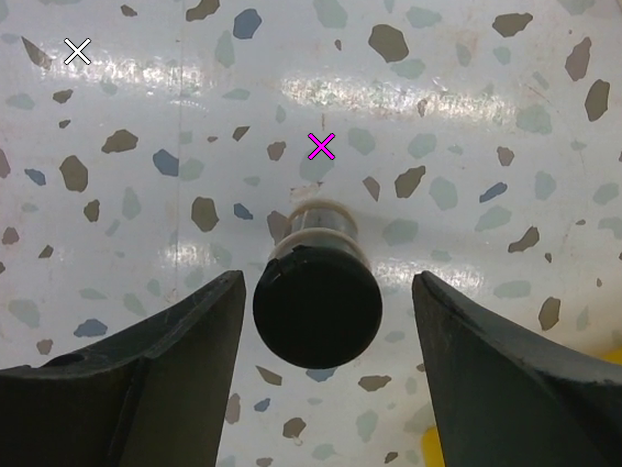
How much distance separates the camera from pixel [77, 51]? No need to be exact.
About 219 mm.
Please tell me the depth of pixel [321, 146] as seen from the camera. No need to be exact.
About 225 mm.
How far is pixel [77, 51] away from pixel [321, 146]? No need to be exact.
About 131 mm.
